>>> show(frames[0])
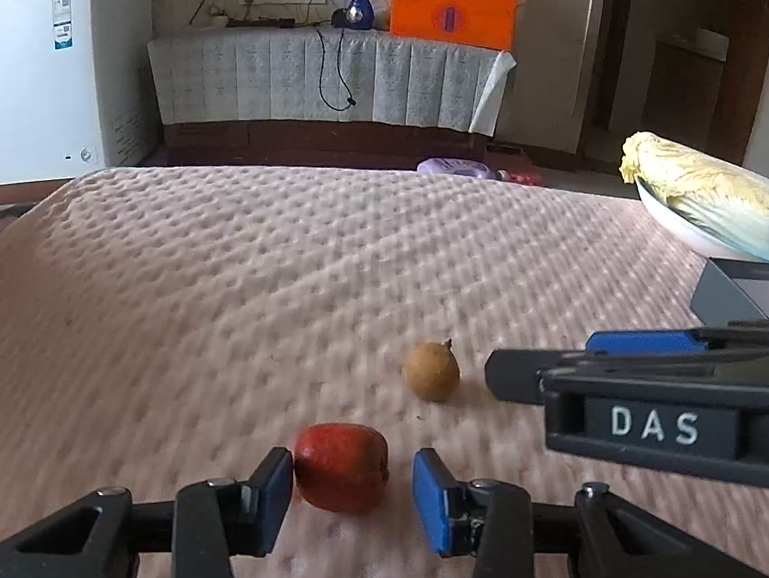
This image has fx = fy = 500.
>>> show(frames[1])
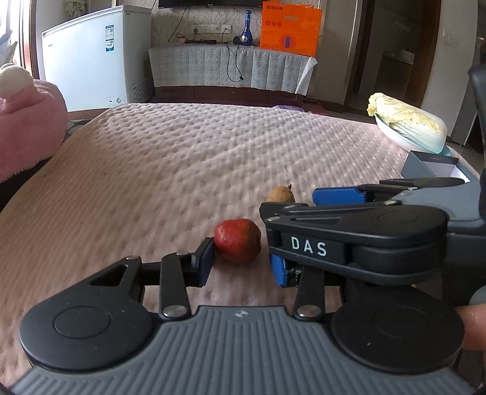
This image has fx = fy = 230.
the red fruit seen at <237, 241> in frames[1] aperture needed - 3.1 centimeters
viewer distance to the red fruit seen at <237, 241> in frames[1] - 14.2 centimeters
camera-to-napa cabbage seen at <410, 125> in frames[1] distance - 35.7 centimeters
